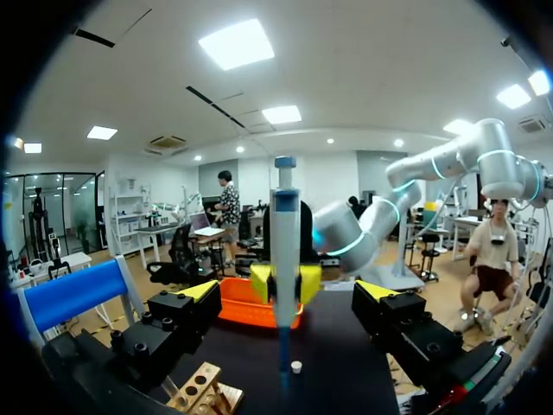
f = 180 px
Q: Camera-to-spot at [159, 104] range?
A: About 178 cm from the camera.
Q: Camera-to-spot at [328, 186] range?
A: About 518 cm from the camera.
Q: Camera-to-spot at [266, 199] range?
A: About 557 cm from the camera.
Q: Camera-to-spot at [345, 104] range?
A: About 246 cm from the camera.
